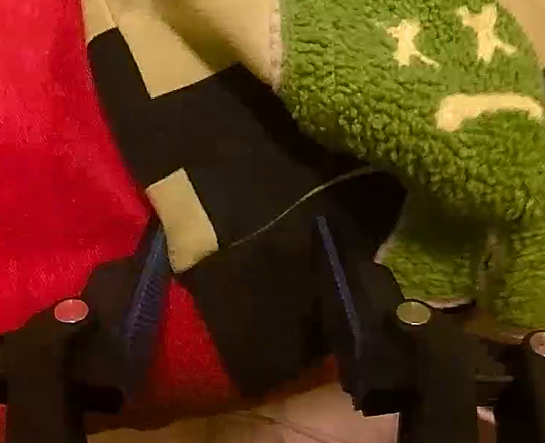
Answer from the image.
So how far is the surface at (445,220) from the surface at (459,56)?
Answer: ~4.5 centimetres
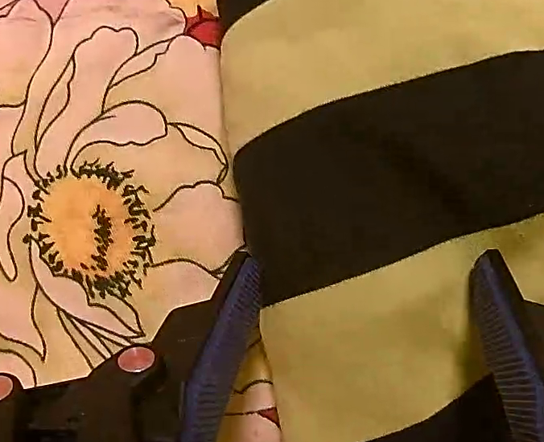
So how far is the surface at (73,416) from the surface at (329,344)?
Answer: ~6.8 centimetres
